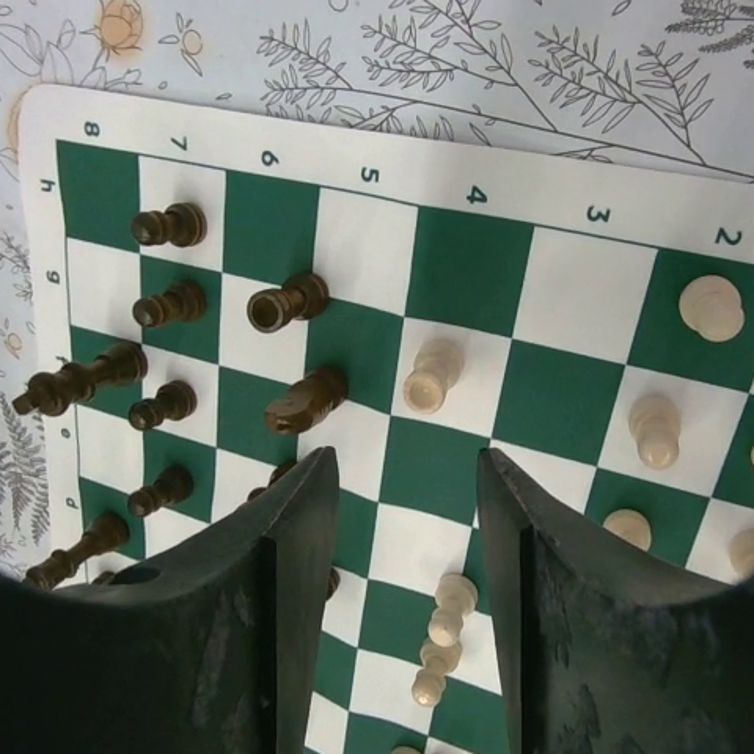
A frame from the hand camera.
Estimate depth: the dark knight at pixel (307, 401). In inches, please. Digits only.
8.0
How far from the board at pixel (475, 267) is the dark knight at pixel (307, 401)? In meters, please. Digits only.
0.070
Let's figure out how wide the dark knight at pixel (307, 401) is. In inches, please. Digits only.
0.7
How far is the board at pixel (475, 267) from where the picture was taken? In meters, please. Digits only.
0.200
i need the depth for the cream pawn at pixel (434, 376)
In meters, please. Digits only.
0.186
